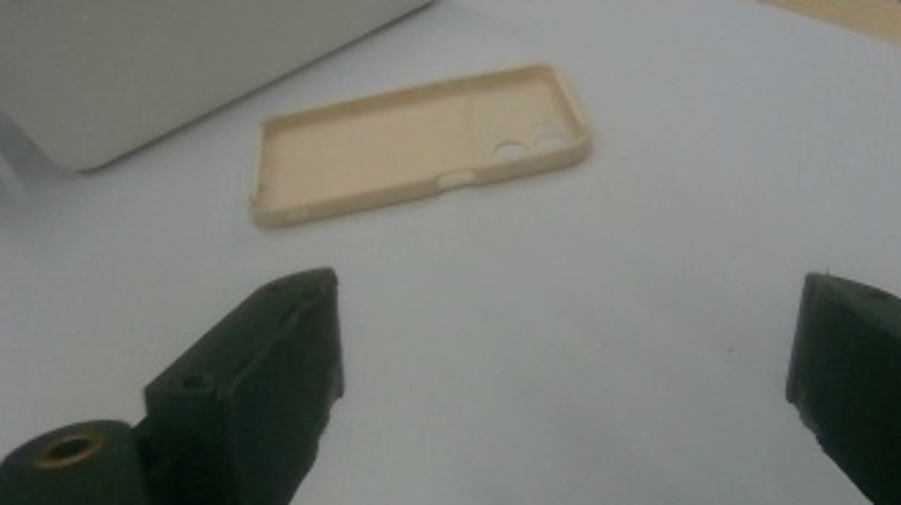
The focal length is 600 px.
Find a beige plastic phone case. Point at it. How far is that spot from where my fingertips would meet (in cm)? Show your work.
Where the fingertips would meet: pixel (557, 295), depth ≈ 11.2 cm
Beige plastic phone case: pixel (372, 152), depth ≈ 30.8 cm
Forward = object depth - fingertip depth = 30.8 - 11.2 = 19.6 cm
Right of the fingertips ≈ -8.0 cm
Down from the fingertips ≈ -6.3 cm
Total distance = √(forward² + right² + down²) = √(19.6² + (-8.0)² + (-6.3)²) = 22.1 cm
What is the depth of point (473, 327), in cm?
23.5
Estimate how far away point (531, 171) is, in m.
0.291
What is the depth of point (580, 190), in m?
0.281
